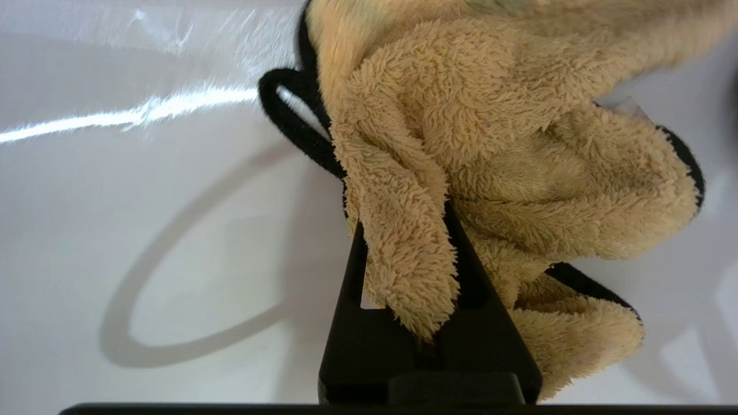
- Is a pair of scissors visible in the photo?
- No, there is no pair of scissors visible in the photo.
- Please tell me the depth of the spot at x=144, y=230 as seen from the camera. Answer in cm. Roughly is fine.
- 14 cm
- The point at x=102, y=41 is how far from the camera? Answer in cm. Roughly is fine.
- 14 cm
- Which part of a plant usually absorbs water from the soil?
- The roots
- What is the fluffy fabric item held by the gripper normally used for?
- A cloth of this kind is normally used for wiping or drying things.
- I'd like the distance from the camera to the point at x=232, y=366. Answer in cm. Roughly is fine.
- 15 cm
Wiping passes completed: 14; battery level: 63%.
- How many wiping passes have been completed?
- A total of 14 wiping passes have been completed.
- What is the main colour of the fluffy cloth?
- Tan or light brown
